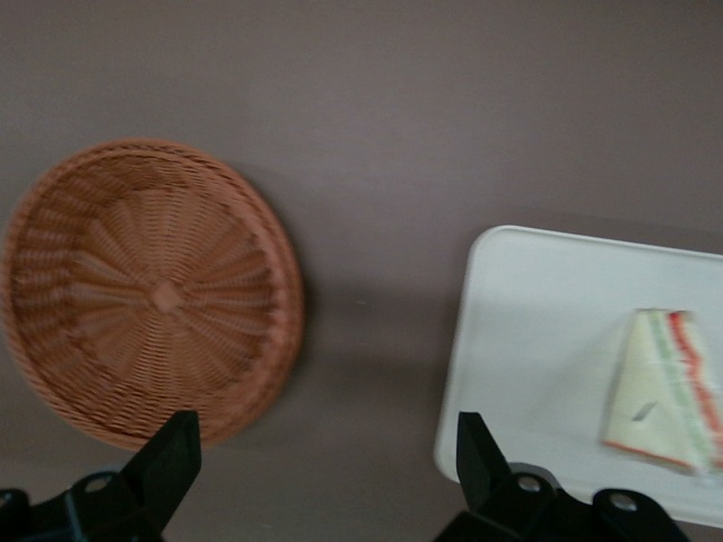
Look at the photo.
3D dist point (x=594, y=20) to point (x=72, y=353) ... 0.598 meters
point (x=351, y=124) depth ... 0.419 meters
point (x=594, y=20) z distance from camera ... 0.391 meters
